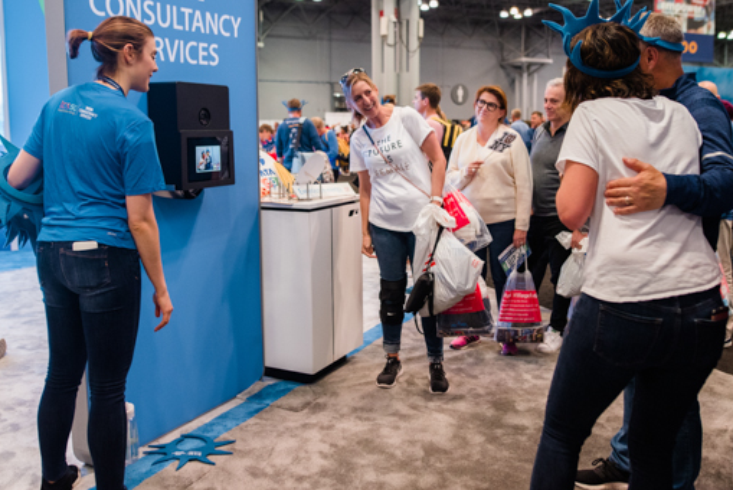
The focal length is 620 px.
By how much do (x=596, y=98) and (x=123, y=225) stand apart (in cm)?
133

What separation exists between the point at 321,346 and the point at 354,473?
0.94 m

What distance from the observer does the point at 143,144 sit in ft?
5.77

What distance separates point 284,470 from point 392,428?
1.67 feet

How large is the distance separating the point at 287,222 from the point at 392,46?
8849mm

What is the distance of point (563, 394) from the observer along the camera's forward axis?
1366 millimetres

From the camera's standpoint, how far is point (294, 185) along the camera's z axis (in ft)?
10.2

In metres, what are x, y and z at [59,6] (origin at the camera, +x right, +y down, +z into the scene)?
(-1.03, -0.80, 2.09)

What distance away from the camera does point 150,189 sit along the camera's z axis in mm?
1787

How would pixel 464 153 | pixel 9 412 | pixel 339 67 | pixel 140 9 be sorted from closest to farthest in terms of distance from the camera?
pixel 140 9 < pixel 9 412 < pixel 464 153 < pixel 339 67

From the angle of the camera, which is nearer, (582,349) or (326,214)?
(582,349)

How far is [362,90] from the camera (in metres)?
2.81

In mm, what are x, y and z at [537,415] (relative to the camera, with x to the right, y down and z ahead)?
(744, 739, 2697)

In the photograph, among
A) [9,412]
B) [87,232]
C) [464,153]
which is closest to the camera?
[87,232]

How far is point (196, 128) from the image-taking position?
7.94ft

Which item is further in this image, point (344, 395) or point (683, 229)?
point (344, 395)

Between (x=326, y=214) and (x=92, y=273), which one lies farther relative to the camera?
(x=326, y=214)

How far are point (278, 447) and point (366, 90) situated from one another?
157cm

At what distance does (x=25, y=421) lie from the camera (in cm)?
281

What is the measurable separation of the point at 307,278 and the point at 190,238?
0.61 m

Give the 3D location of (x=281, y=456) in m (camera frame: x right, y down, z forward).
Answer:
(-0.32, 0.80, 2.40)

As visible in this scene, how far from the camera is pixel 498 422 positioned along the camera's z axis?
264cm

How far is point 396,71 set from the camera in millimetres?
11272
